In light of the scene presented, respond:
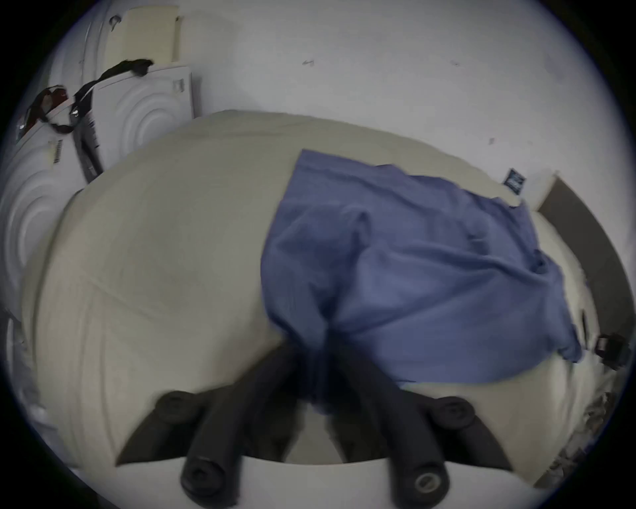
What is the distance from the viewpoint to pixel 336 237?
0.18 metres

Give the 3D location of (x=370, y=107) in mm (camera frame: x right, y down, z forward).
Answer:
(236, -673, 663)

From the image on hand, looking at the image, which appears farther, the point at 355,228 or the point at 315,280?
the point at 355,228

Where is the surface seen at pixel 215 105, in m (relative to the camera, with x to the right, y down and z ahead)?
(-0.574, -0.837, 0.726)

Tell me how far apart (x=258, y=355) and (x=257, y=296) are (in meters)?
0.04

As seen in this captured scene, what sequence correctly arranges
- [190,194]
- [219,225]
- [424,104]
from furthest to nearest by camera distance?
[424,104]
[190,194]
[219,225]

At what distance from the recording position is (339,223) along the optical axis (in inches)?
7.57

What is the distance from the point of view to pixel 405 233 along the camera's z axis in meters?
0.20

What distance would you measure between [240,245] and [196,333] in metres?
0.09

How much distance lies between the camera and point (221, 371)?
0.10m

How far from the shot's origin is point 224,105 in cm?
72.7

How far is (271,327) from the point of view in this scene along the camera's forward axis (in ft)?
0.40

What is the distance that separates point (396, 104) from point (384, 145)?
0.44 m

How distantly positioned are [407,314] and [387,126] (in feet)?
2.96

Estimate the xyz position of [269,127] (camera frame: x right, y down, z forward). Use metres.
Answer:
(-0.157, -0.412, 0.503)

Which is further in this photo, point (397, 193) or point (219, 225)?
point (397, 193)

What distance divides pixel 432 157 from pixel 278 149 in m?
0.48

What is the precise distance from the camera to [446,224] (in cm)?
21.0

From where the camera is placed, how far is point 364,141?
0.46 metres

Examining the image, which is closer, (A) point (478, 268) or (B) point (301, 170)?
(A) point (478, 268)

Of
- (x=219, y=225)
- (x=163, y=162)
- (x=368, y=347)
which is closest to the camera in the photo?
(x=368, y=347)

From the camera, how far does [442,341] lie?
0.401 feet
